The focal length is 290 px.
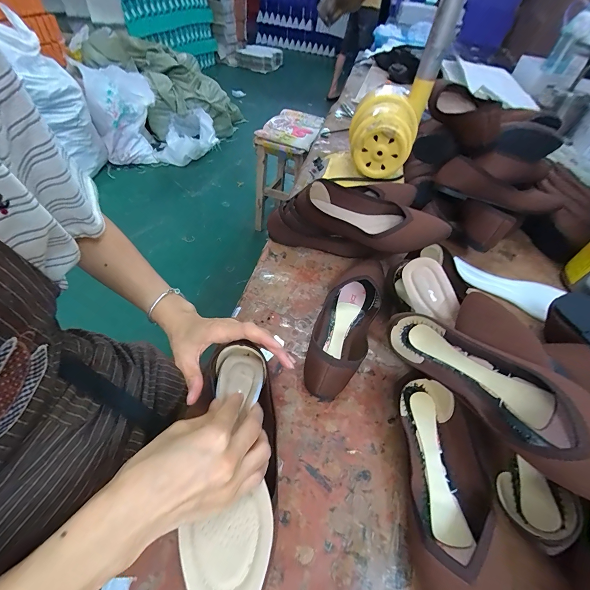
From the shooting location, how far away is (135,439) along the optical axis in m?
0.359

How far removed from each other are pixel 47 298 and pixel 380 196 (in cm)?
47.9

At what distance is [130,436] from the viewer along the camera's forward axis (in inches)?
14.11

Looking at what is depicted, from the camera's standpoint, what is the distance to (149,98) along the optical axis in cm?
186.6

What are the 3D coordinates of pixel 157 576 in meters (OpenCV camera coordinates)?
(-0.121, 0.247, 0.254)

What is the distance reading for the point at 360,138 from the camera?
0.501m

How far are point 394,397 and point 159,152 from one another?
2.375 meters

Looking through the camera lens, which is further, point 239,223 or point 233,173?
point 233,173

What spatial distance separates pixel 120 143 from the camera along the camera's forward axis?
75.81 inches

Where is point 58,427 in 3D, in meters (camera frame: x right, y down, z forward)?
(-0.242, 0.136, 0.297)

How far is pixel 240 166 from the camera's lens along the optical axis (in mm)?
2187

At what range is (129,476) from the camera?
0.211m

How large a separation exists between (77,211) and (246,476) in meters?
0.318

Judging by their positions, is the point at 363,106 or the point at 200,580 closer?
the point at 200,580

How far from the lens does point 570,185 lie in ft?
2.159

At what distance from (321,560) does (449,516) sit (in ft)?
0.445

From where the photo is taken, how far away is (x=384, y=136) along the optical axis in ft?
1.606

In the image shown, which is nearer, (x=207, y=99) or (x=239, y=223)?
(x=239, y=223)

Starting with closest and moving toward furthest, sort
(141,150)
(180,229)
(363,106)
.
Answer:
(363,106) < (180,229) < (141,150)

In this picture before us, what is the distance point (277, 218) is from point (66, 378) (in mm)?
375

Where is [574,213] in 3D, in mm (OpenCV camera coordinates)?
(563, -163, 585)

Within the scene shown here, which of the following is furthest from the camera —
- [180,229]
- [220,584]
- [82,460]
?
[180,229]

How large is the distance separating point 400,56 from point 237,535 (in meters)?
1.776
